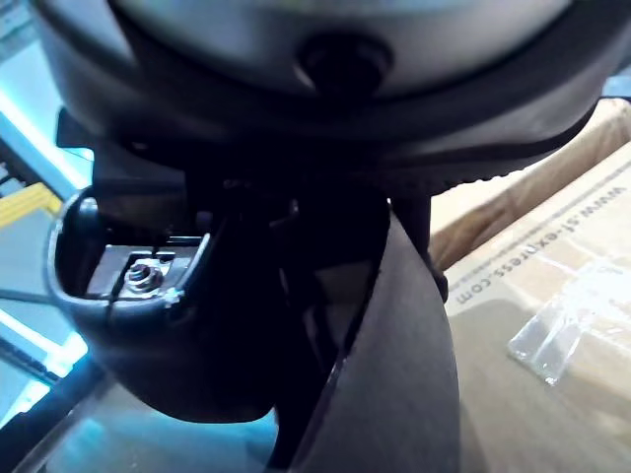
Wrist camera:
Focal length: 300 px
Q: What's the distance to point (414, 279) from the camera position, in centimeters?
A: 7.0 cm, roughly.
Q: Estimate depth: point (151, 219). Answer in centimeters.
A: Approximately 5.9 cm.
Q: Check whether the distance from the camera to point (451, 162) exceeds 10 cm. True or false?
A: False
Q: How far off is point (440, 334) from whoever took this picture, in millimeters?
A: It's roughly 73 mm from the lens.
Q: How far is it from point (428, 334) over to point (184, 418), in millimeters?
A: 60 mm or so.
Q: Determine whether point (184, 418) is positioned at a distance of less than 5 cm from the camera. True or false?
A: False
